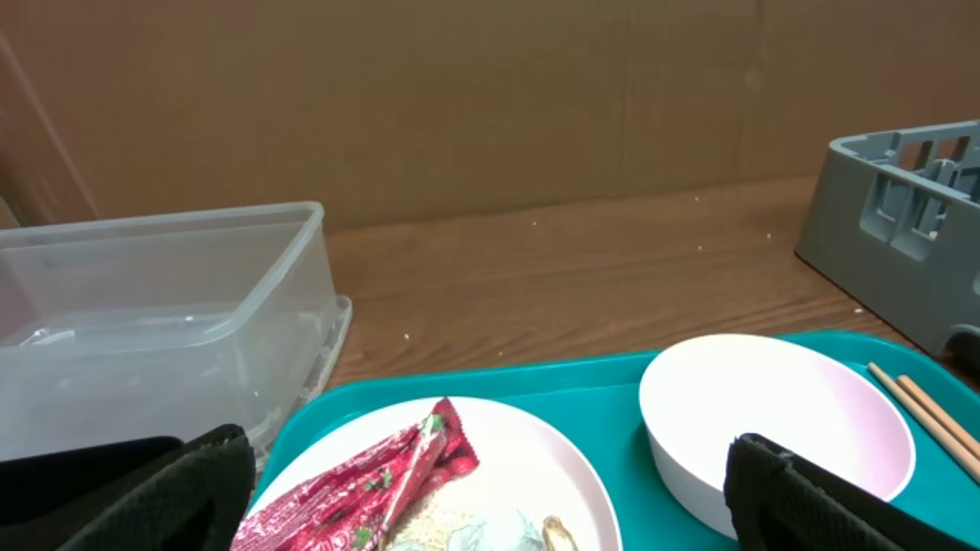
Input: What distance lies between the bowl at (729, 384) and the tips of the gripper? Round it.
Output: The gap is 10 inches.
Input: Forward gap along the approach axis between gripper tips and the scrap-filled plate at (532, 482)? Round it.
Output: The scrap-filled plate at (532, 482) is 5 inches ahead.
Input: How does the arm need to move the fingertips, in the gripper frame, to reach the red wrapper? Round it.
Output: The red wrapper is 3 inches left, 5 inches down and 3 inches forward.
Input: In the wrist camera, up or down from the end effector centerline, how far is the scrap-filled plate at (532, 482)? Round it.
Output: Move 6 inches down.
Input: Tell me the sideways distance I'd have to cover to line up with the scrap-filled plate at (532, 482). Round it.
Output: Roughly 1 inch right.
